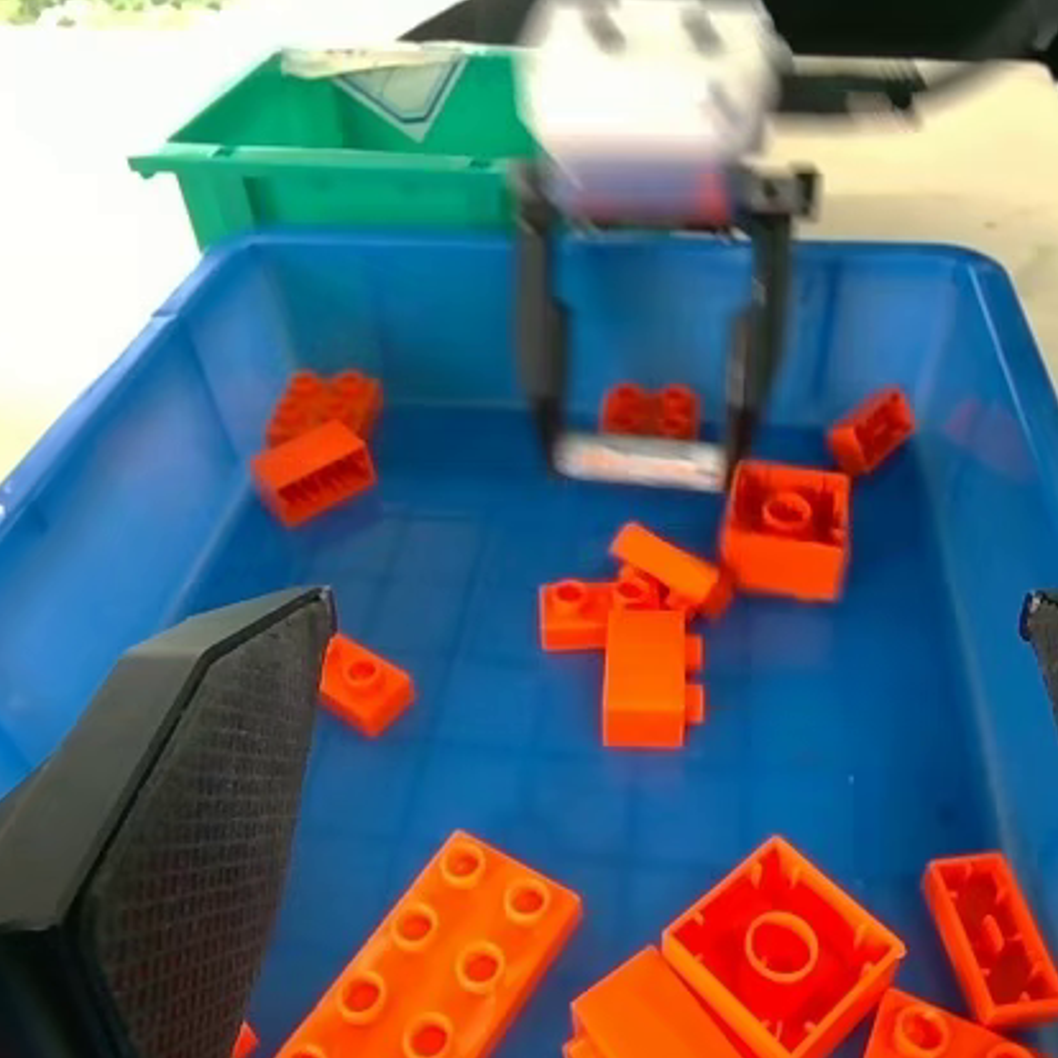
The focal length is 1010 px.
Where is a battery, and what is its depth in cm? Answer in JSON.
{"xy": [640, 463], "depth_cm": 28.1}
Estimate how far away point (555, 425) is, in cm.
28.1
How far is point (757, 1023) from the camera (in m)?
0.163
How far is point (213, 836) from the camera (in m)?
0.071
